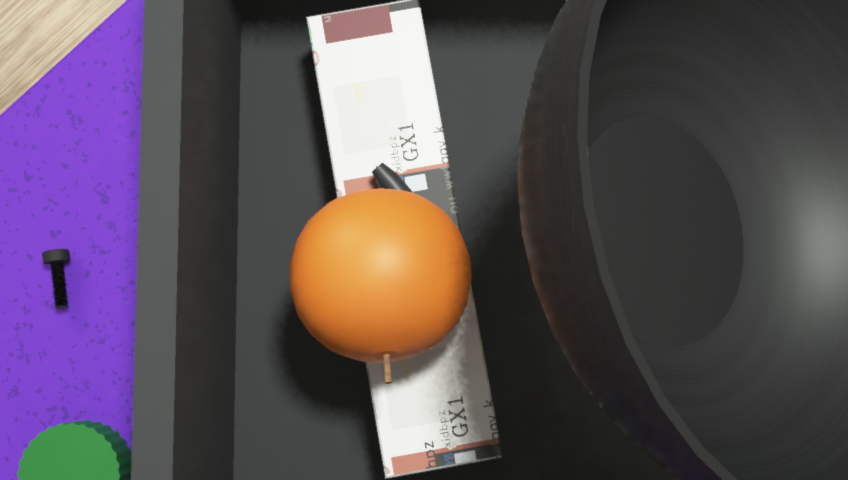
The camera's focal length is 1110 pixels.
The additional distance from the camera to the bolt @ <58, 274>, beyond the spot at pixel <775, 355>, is 9 centimetres.
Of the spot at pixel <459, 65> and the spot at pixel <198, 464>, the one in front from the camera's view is the spot at pixel <198, 464>.
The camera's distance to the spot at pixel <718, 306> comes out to 39 centimetres.
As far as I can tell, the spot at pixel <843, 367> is 38 centimetres from the camera.
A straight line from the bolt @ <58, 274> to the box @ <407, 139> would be 16 centimetres long.
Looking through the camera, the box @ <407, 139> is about 45 centimetres away.
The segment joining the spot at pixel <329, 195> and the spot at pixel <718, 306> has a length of 18 centimetres.
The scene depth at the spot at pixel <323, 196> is 48 centimetres.
